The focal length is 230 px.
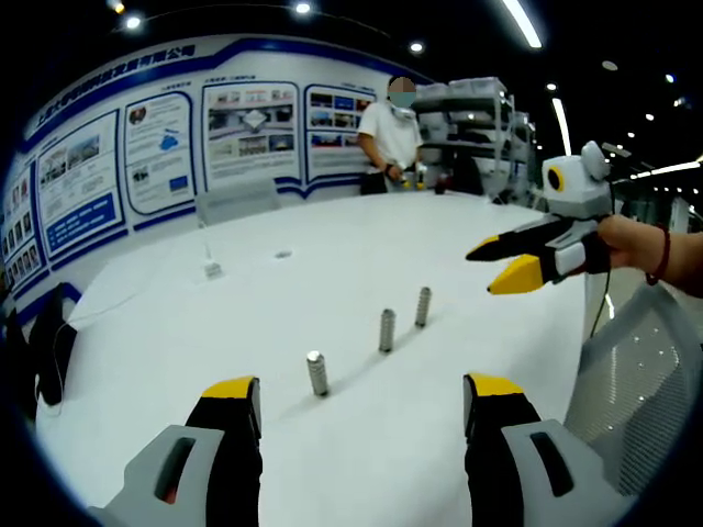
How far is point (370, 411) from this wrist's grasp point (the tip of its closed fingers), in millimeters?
109

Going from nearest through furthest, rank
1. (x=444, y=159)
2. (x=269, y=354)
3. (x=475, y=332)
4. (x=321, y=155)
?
(x=269, y=354), (x=475, y=332), (x=321, y=155), (x=444, y=159)

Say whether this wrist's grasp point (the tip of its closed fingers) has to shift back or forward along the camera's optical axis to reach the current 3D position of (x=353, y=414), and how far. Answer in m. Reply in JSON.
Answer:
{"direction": "forward", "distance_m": 0.073}

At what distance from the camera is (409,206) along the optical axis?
41.57 inches

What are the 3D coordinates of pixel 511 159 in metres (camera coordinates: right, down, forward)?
(2.227, -1.585, 2.556)

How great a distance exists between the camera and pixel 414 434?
0.165 m

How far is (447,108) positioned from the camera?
2.238 metres

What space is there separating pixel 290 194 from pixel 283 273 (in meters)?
2.005

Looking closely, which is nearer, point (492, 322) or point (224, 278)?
point (492, 322)

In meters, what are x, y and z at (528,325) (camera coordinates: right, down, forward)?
(0.264, 0.087, 0.281)

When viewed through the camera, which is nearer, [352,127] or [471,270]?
[471,270]

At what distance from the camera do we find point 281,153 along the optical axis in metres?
1.984

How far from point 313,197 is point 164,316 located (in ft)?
7.445

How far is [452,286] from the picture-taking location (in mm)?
397

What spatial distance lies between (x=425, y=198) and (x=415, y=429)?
1347 millimetres

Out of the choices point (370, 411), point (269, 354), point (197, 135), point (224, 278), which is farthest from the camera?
point (197, 135)

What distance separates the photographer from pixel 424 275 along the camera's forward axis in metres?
0.437

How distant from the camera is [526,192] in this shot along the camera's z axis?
2898 mm

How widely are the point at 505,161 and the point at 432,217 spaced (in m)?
2.963

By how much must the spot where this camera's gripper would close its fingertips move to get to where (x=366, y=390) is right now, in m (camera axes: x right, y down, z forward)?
(0.006, 0.065, 0.099)

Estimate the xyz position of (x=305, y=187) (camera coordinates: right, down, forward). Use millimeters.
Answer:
(-541, -861, 2299)

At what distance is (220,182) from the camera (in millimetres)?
1732

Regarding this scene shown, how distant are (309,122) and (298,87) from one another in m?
0.422

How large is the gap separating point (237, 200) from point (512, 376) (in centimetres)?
118.6

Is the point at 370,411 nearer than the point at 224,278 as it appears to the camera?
Yes

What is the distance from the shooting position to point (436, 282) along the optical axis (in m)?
0.410

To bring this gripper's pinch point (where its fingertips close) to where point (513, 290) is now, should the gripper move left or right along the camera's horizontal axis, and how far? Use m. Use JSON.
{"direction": "right", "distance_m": 0.114}
